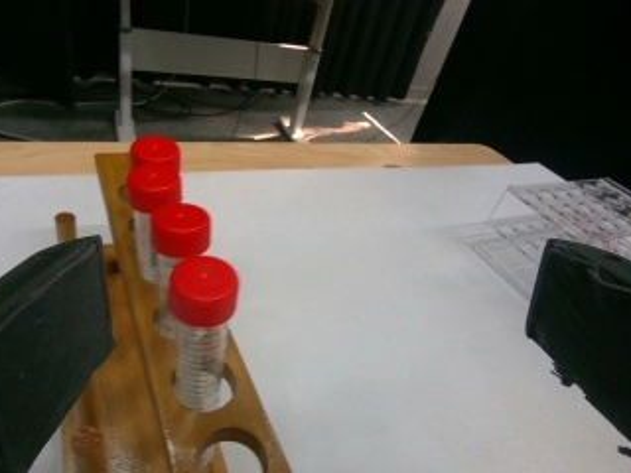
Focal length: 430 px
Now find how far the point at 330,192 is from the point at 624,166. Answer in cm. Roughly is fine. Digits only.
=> 97
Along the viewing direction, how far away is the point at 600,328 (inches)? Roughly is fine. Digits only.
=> 3
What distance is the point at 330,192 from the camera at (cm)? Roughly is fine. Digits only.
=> 45
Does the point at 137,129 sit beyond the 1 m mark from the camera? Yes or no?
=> Yes.
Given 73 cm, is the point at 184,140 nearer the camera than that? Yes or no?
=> No.
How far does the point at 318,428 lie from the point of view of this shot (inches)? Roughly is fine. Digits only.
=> 9
